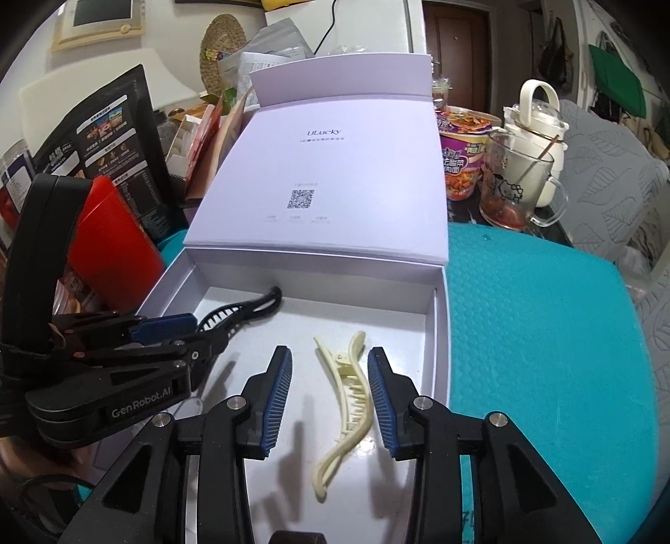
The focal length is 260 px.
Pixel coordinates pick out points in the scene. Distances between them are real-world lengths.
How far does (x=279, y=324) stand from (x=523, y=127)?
39.2cm

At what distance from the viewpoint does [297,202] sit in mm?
194

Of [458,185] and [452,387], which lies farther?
[458,185]

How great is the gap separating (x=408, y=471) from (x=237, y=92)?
1.899 ft

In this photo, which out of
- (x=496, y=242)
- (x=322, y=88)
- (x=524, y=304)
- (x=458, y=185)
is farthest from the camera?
(x=458, y=185)

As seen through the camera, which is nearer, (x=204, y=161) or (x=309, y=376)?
(x=309, y=376)

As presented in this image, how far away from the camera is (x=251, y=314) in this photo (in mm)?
210

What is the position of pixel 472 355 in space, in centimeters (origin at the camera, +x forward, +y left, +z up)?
(16.6, -10.6, -5.1)

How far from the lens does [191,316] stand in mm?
183

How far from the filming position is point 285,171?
8.31 inches

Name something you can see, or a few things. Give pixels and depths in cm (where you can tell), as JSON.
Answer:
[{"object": "glass mug", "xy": [511, 188]}, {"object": "cream hair clip", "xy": [348, 393], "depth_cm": 15.4}, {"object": "teal mat", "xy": [536, 335], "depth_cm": 16.0}]

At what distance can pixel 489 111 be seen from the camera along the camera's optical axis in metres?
2.319

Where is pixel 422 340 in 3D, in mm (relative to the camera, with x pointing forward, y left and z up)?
(181, -69, -41)

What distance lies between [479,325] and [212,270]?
238mm

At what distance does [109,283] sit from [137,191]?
125 millimetres

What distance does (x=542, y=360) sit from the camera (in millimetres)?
146

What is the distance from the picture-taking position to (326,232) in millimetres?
178

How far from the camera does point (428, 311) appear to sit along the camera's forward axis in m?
0.185
